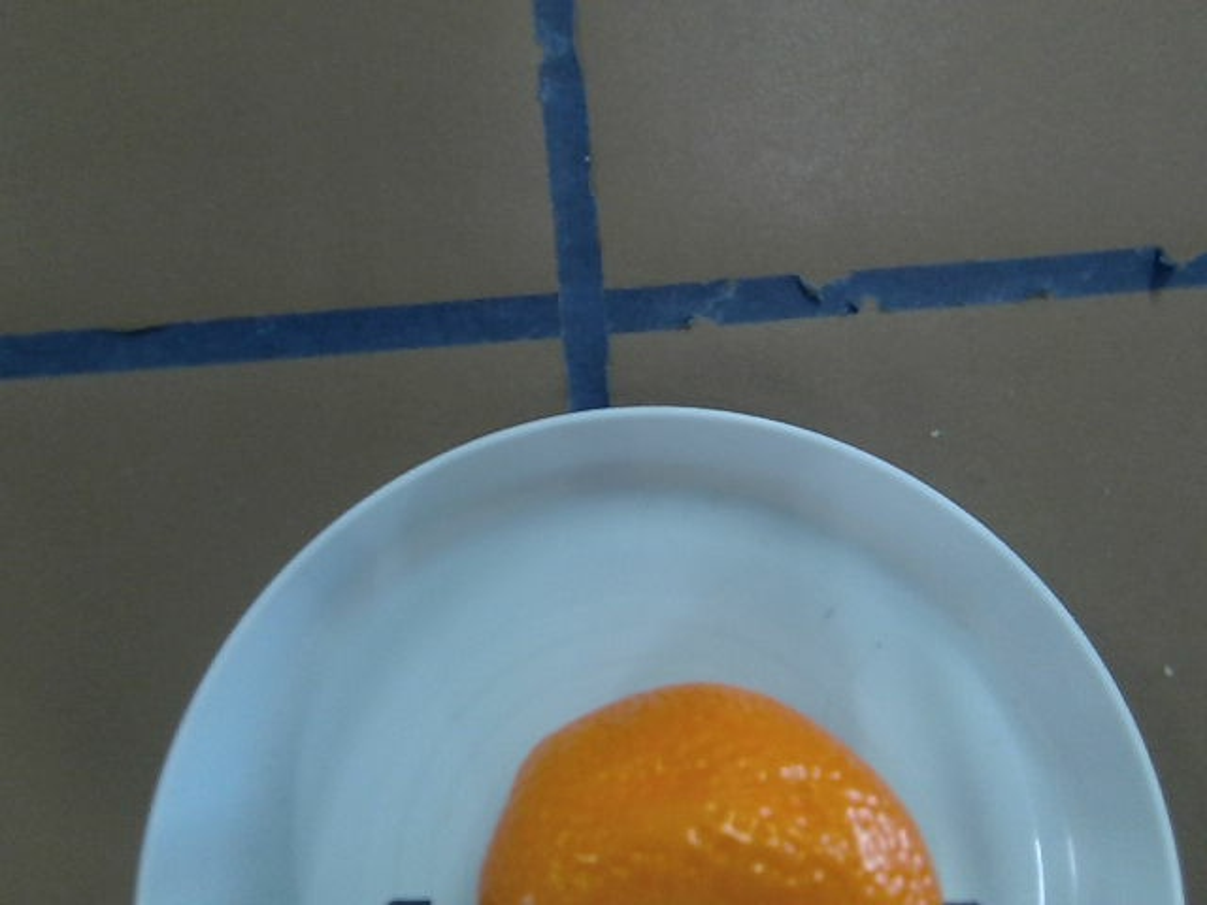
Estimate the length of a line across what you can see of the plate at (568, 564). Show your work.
Physical size ≈ 16.4 cm
Edge pixels: (217, 656), (1096, 656)
Size in the image = 1096 − 217 = 879 px
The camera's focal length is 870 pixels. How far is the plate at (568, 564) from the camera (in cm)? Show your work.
Depth = focal length × physical size ÷ size in the image = 870 × 16.4 ÷ 879 = 16.2 cm
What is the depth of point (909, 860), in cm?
15.2
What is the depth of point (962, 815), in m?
0.174
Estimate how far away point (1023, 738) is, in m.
0.172
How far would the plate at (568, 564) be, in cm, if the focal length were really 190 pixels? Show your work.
Depth = focal length × physical size ÷ size in the image = 190 × 16.4 ÷ 879 = 3.5 cm
